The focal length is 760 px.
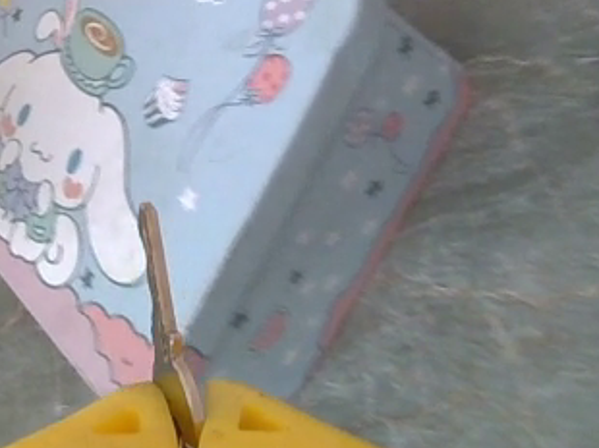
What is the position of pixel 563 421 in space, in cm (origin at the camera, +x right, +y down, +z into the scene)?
(6.6, 5.0, 21.1)

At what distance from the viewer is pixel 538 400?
215 mm

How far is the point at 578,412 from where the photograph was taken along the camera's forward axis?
0.687ft

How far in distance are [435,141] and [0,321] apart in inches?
8.88

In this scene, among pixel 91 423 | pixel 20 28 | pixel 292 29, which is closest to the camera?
pixel 91 423

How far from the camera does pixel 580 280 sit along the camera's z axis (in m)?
0.213

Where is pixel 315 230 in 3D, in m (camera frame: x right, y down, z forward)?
(0.004, 0.001, 0.209)

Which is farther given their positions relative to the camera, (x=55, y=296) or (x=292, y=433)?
(x=55, y=296)

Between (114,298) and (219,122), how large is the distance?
0.056m

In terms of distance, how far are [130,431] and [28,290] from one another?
15.7 cm

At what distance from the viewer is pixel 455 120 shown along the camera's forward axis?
23.7 centimetres

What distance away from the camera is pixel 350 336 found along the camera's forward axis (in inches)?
9.76

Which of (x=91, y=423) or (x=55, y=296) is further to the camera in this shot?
(x=55, y=296)

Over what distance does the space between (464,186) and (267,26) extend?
0.083 meters

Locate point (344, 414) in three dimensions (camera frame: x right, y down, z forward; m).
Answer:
(0.013, 0.058, 0.245)

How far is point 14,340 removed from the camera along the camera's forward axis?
340mm

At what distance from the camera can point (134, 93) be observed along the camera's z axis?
0.692 feet

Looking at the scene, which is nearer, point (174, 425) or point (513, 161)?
point (174, 425)

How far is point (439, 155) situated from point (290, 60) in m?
0.076

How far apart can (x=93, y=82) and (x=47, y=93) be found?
22 mm

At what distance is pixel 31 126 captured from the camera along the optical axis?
236mm

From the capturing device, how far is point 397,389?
0.777ft

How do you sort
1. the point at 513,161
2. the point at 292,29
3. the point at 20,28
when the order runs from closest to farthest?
the point at 292,29, the point at 513,161, the point at 20,28
